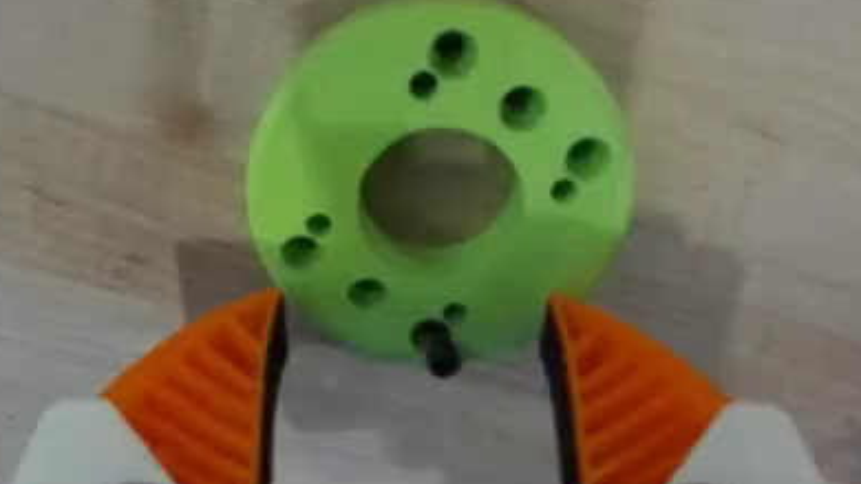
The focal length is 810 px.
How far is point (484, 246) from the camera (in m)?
0.20
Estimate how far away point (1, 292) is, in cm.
21.8
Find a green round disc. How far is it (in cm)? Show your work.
Pixel: (442, 60)
Edge pixels: (248, 175), (630, 175)
Span in the image = 630 − 248 = 382 px
True span ≈ 8.7 cm
Distance = focal length × true span ÷ span in the image = 810 × 8.7 ÷ 382 = 18.4 cm
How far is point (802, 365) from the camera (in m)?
0.23
